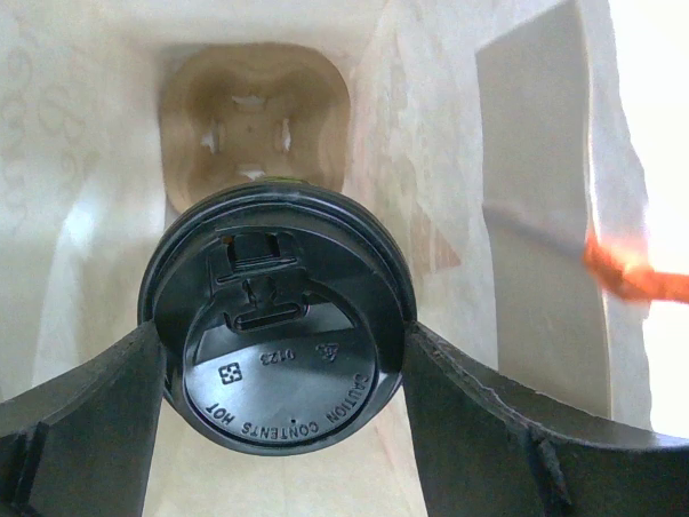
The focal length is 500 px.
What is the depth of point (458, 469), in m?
0.098
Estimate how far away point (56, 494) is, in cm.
7.7
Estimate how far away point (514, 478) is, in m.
0.074
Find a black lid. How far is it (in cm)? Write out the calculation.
Position in the image: (279, 303)
Edges: (235, 188), (328, 444)
Span in pixels = √((328 − 235)² + (444 − 188)²) = 272 px
Physical span ≈ 8.2 cm
Distance from the camera = focal length × physical span ÷ span in pixels = 500 × 8.2 ÷ 272 = 15.1 cm
